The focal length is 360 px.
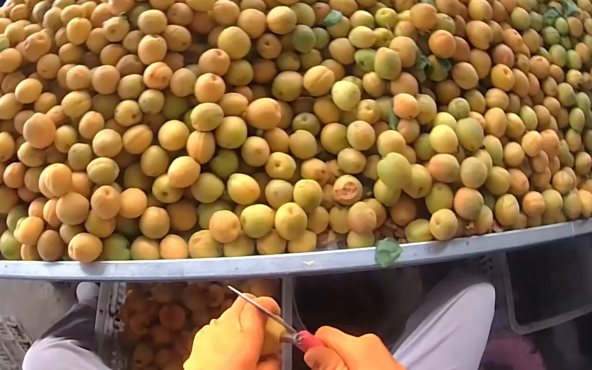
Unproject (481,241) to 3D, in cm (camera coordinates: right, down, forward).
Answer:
(28.1, 7.6, 48.0)

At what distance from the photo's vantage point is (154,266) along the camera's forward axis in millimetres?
428

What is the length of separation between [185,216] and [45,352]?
0.29m

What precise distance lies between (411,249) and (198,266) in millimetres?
281

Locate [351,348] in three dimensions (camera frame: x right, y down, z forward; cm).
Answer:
(5.4, 13.9, 29.0)

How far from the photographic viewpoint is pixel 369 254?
461 mm

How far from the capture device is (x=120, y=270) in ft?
1.38

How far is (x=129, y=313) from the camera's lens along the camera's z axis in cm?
59.8

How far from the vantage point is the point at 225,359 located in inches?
10.79

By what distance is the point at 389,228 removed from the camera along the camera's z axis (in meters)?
0.52

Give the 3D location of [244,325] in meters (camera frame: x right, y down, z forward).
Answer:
(-0.041, 0.120, 0.291)

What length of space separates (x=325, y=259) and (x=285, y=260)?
0.05m

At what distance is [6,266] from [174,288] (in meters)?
0.34

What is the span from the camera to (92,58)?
0.49 m

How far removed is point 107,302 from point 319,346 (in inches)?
18.09

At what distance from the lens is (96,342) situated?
0.52m

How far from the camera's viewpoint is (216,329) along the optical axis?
0.975ft
